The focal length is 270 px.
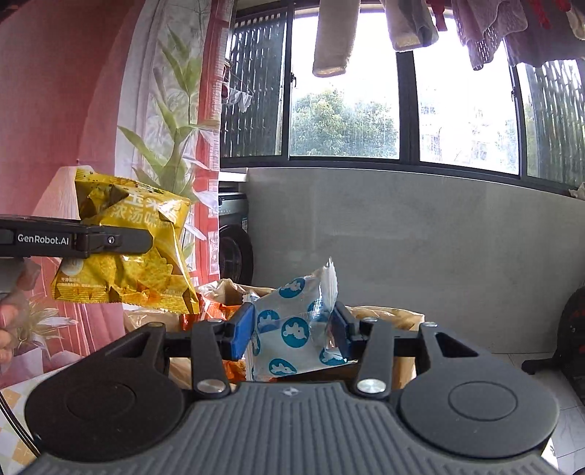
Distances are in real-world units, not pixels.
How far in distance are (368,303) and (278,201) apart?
761 millimetres

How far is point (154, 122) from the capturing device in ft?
1.98

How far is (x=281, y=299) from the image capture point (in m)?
0.13

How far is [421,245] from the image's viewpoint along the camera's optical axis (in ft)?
4.25

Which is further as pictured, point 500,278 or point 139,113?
point 500,278

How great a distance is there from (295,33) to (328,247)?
1.42 m

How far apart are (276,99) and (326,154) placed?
0.53 meters

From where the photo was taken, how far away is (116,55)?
0.44 metres

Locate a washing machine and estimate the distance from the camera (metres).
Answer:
(233, 249), 1.419 metres

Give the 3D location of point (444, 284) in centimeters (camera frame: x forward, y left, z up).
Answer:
(128.1, -81.9, -22.6)

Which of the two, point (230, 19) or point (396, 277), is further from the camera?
point (396, 277)

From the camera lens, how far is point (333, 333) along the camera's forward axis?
0.12 meters

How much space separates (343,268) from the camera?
145.9 cm

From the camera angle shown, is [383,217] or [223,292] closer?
[223,292]

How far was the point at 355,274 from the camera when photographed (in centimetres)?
144.4

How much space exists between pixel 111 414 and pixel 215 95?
931 mm

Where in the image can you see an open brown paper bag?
(387, 314)

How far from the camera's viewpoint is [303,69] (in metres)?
1.46

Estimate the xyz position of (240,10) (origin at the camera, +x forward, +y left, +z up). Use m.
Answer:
(1.536, 0.395, 1.823)
